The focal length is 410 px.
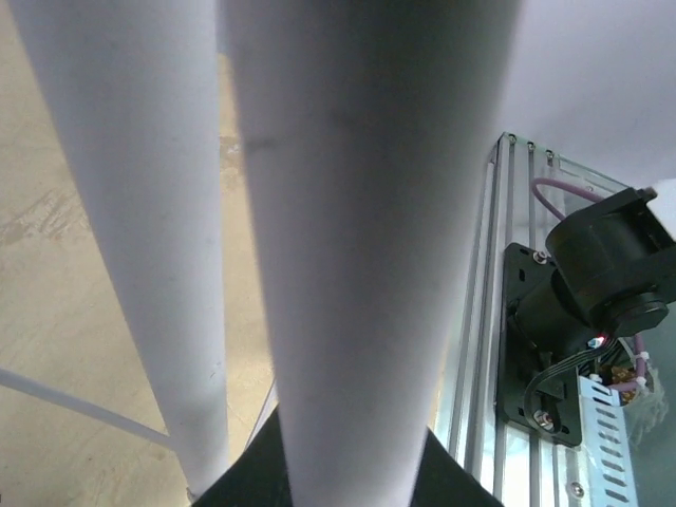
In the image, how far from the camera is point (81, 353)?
0.905 ft

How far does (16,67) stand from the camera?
0.422m

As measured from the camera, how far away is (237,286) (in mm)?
337

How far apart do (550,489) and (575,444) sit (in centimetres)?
4.3

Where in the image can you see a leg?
(360, 212)

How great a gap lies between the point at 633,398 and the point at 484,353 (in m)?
0.148

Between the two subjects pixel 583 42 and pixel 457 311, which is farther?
pixel 583 42

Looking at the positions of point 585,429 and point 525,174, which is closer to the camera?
point 585,429

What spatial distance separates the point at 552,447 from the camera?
0.324m

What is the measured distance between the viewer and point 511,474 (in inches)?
11.94

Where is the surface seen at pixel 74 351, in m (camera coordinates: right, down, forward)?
(-0.179, 0.065, 0.275)

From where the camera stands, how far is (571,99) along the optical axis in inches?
21.21

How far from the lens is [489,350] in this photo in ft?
1.200

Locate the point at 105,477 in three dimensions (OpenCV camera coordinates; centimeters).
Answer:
(-13.7, 13.1, 23.9)

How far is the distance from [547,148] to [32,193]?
0.625 m

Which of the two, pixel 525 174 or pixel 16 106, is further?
pixel 525 174

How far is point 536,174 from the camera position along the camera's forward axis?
1.825 ft

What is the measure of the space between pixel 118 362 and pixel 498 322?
1.045 feet
